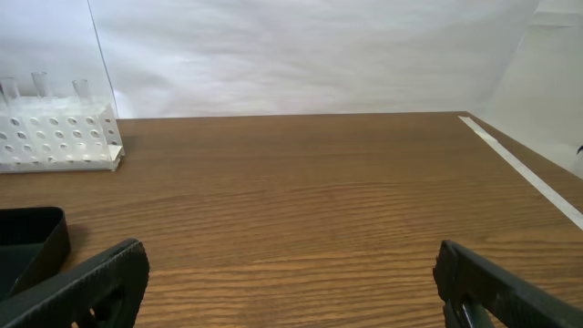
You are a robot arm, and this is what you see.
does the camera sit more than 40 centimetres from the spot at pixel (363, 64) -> yes
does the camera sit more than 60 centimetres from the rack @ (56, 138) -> no
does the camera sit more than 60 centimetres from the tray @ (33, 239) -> no
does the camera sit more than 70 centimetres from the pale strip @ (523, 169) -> no
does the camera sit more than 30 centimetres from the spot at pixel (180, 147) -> yes
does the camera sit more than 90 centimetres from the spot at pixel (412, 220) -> no
